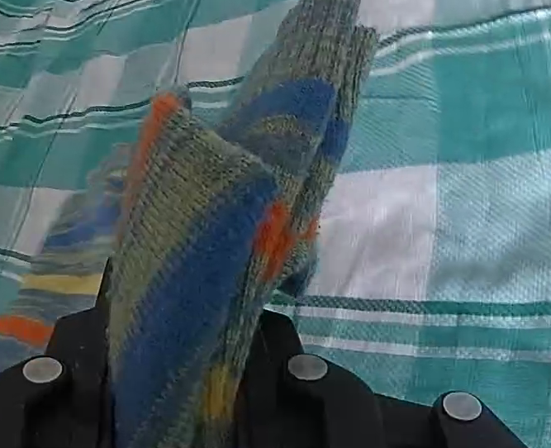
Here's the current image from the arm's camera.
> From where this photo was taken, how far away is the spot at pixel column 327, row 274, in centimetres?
27.3cm
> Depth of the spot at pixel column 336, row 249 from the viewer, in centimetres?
27.7cm
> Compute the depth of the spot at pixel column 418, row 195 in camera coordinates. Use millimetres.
258mm
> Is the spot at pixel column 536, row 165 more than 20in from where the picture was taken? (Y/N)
N
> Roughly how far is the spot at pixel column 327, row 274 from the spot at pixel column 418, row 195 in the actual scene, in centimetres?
6.3cm
